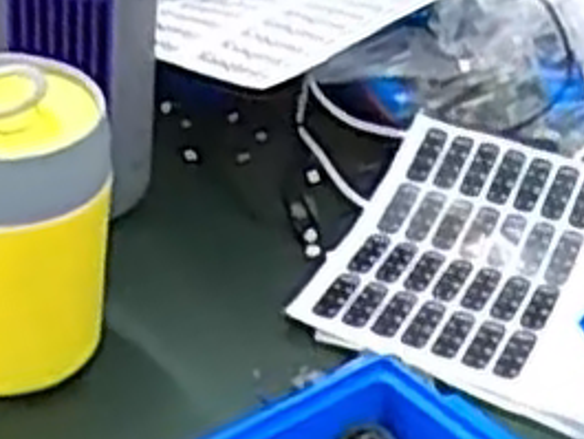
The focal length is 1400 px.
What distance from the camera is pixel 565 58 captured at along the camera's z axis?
0.818 m

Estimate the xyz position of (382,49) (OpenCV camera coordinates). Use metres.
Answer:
(0.052, -0.099, 0.814)

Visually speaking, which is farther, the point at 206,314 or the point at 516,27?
the point at 516,27

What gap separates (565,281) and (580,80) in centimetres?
14.5

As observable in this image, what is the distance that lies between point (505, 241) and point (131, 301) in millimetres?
207

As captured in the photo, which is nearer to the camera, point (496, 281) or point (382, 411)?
point (382, 411)

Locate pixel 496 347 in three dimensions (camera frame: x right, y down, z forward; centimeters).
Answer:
(9.8, 6.1, 68.8)

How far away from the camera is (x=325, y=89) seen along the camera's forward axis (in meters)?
0.836

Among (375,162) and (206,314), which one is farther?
(375,162)

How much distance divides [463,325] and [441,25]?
0.636 ft

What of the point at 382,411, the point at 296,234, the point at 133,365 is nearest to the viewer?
the point at 382,411

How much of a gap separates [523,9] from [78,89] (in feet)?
0.973

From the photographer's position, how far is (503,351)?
0.678 m

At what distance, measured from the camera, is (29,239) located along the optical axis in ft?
1.918

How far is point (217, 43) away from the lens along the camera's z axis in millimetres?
772

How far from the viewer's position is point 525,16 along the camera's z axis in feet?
2.601

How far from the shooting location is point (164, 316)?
707 millimetres

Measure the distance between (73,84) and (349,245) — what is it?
0.201 m

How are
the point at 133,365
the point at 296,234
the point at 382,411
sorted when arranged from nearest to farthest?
the point at 382,411 → the point at 133,365 → the point at 296,234

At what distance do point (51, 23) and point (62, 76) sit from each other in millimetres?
83

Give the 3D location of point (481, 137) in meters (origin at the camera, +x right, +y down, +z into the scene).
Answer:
(0.109, -0.047, 0.813)

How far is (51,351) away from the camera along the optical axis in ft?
2.037

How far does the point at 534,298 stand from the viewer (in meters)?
0.723
